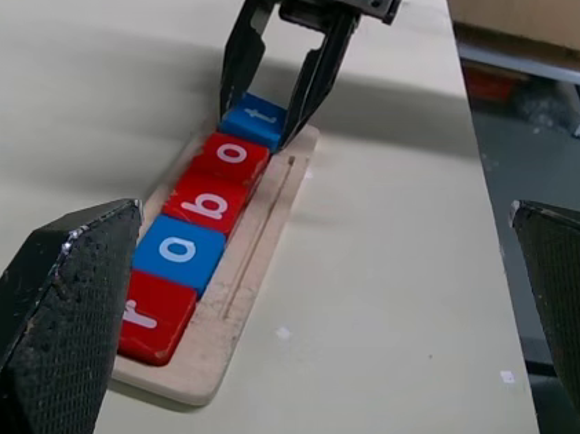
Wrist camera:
pixel [272, 331] distance from viewpoint ... 22.1 centimeters
pixel [62, 188] distance from viewpoint ... 25.9 centimeters
depth at pixel [58, 200] ... 25.3 centimeters
